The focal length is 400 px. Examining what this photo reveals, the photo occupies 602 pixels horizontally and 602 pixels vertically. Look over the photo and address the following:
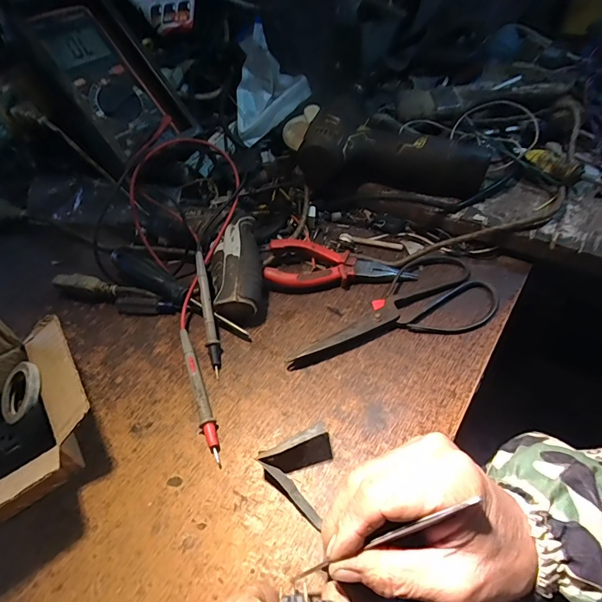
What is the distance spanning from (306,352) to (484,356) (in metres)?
0.15

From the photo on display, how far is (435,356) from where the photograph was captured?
13.70 inches

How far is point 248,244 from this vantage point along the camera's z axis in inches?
15.74

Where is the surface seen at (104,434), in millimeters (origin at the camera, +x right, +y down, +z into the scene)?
(-154, 105, 318)

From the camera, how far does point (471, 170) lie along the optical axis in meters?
0.45

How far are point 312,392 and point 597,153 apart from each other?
0.46 metres

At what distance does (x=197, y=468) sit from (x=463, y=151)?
1.282ft

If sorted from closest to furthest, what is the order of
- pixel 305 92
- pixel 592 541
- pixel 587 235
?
pixel 592 541, pixel 587 235, pixel 305 92

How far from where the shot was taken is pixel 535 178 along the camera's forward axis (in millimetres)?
443

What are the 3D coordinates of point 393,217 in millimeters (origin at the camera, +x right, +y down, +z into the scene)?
(103, -93, 451)

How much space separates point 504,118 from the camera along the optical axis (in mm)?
510

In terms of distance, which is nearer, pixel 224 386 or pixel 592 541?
pixel 592 541

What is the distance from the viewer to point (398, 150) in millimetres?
432

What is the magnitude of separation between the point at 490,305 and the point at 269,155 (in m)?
0.34

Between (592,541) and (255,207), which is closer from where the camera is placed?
(592,541)

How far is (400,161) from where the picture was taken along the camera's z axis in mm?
451

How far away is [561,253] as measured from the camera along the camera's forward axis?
38.5 centimetres

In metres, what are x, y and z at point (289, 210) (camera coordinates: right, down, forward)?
(-0.014, -0.108, 0.483)

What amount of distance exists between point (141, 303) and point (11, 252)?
0.21 metres

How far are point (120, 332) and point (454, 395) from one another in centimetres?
30.5

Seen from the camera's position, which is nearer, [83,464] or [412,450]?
[412,450]

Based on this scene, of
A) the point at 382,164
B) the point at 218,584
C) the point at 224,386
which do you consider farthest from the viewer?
the point at 382,164

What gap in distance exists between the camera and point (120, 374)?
35.4 centimetres
